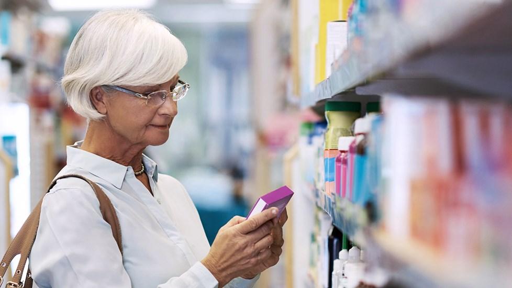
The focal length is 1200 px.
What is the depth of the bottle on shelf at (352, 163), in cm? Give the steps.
Edge pixels: (361, 117), (351, 200)
Real size ≈ 13.1 cm
Size in pixels = √((361 − 351)² + (200 − 117)²) = 84 px
Depth = focal length × real size / size in pixels = 1200 × 13.1 / 84 = 187.1 cm
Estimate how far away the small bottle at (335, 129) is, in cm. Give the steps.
Edge pixels: (337, 101), (334, 192)
Real size ≈ 16.2 cm
Size in pixels = √((337 − 334)² + (192 − 101)²) = 91 px
Depth = focal length × real size / size in pixels = 1200 × 16.2 / 91 = 213.6 cm
